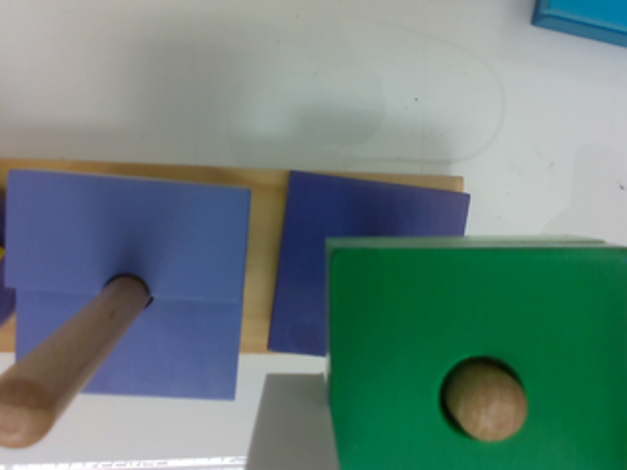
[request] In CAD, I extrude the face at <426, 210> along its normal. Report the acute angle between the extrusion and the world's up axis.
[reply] ~2 deg
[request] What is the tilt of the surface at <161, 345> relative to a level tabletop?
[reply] ~12 deg
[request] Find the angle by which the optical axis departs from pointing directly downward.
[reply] ~8 deg
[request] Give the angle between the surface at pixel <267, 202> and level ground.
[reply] ~7 deg
